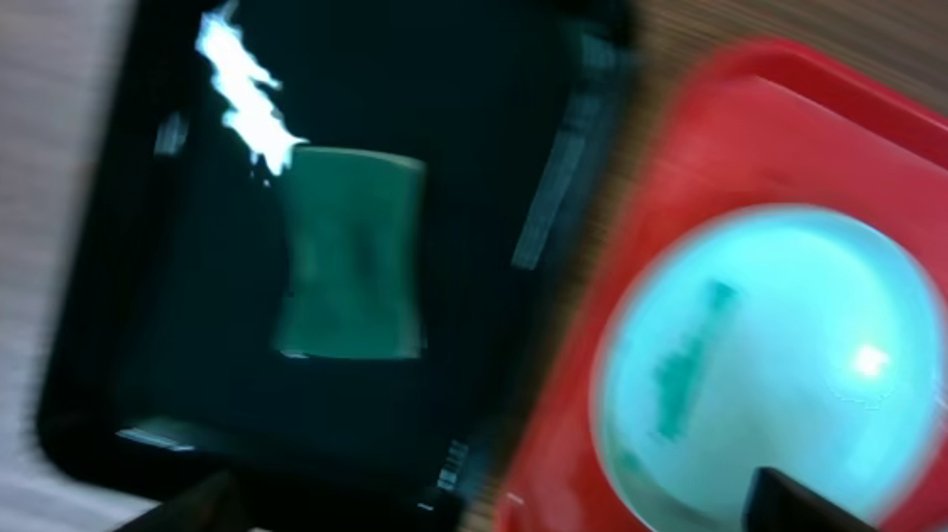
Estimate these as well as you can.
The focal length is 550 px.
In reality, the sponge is 5.7 centimeters wide.
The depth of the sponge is 25.7 centimeters.
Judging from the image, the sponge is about 9.8 centimeters long.
